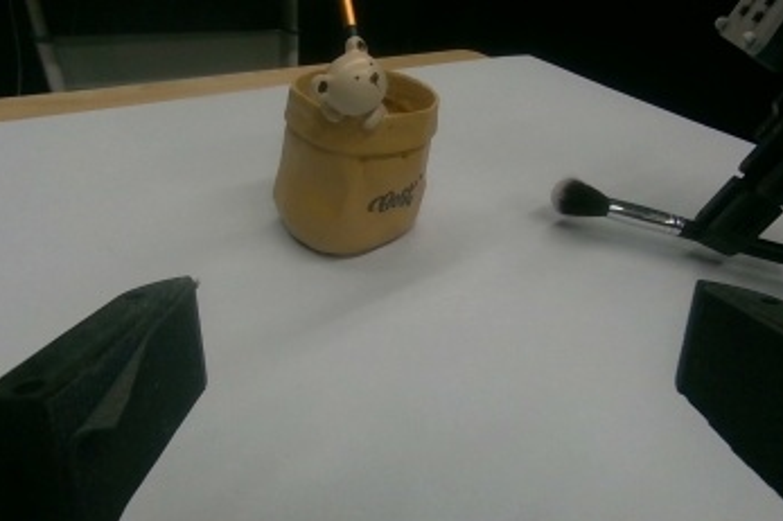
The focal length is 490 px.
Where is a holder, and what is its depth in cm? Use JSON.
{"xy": [355, 170], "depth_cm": 23.1}
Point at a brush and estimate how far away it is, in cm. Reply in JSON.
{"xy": [603, 206], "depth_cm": 30.4}
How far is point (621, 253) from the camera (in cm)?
30.3
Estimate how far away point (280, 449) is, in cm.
17.3
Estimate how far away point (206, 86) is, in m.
0.473
